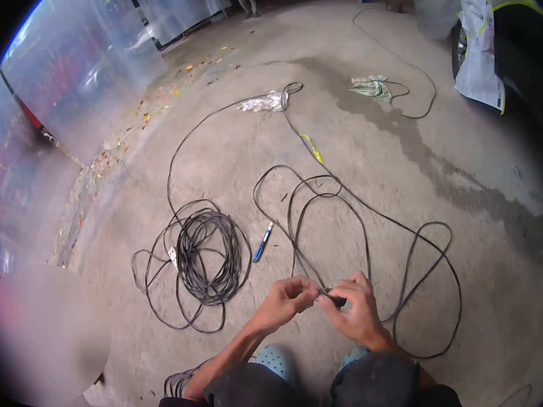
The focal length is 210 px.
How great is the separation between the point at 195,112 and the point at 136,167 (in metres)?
0.598

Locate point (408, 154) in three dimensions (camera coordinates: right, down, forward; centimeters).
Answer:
(59.1, -21.9, 74.9)

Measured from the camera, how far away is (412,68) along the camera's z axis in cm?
97.0

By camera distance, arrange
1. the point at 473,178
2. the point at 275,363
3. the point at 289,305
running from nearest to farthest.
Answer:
the point at 289,305 < the point at 275,363 < the point at 473,178

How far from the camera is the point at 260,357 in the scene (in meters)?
0.513

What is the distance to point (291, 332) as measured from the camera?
56.6 cm

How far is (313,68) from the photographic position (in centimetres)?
115.6

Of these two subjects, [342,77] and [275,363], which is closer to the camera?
[275,363]

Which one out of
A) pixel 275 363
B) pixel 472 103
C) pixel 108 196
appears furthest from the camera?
pixel 108 196

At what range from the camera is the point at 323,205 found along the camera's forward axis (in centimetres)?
74.7

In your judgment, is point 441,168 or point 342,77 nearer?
point 441,168

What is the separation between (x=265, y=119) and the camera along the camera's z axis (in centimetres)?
103.3

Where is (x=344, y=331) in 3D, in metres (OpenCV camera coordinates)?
(0.113, 0.207, 0.277)

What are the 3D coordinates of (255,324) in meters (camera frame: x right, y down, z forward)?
(-0.030, 0.202, 0.307)

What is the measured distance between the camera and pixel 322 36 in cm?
135.5

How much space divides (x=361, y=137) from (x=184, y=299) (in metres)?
1.003

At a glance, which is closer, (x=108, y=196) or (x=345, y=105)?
(x=345, y=105)

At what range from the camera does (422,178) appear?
68.2 cm

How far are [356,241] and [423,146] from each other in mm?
562

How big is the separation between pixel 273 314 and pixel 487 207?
3.101 ft

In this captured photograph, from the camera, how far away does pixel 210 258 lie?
0.758 metres

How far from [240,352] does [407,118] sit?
1133 millimetres

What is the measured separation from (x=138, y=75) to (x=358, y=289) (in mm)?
1987
